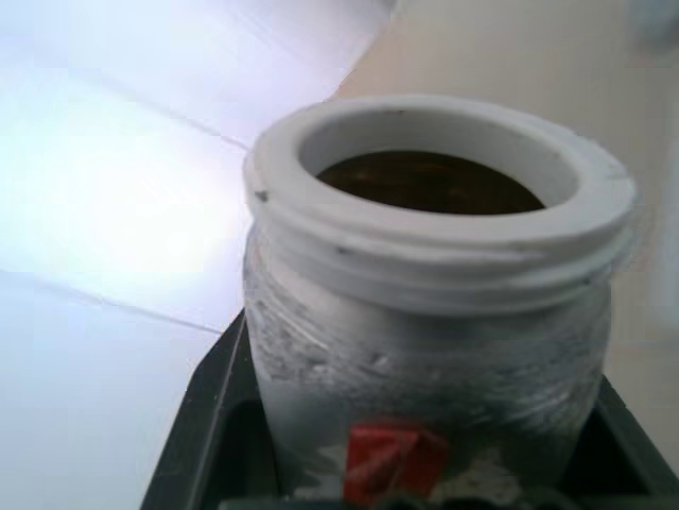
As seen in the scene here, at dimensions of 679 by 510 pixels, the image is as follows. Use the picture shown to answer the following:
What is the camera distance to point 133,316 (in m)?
0.534

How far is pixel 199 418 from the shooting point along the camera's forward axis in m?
0.057

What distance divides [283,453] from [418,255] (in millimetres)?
35

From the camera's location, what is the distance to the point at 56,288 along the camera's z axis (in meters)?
0.500

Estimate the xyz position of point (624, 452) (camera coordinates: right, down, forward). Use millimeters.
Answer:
(40, 28, 58)

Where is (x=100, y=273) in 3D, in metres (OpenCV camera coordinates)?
(-0.308, 0.022, 0.536)

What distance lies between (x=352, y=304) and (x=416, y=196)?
0.023 meters

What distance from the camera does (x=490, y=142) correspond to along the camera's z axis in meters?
0.062

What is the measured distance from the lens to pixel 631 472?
0.187 ft

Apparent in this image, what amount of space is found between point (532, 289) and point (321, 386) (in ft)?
0.100

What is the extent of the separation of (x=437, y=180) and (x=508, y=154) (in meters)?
0.011

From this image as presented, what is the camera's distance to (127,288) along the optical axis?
0.546m

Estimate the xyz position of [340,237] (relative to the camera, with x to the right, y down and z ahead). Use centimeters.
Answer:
(0.0, -0.2, 5.3)

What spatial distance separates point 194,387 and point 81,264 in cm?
56.0

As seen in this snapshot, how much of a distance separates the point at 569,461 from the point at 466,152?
5.1 centimetres

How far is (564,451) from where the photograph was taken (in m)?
0.062

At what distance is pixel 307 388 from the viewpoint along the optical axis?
0.055 metres

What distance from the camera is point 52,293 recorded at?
495 millimetres

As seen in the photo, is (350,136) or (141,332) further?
(141,332)

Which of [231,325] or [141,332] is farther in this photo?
[141,332]
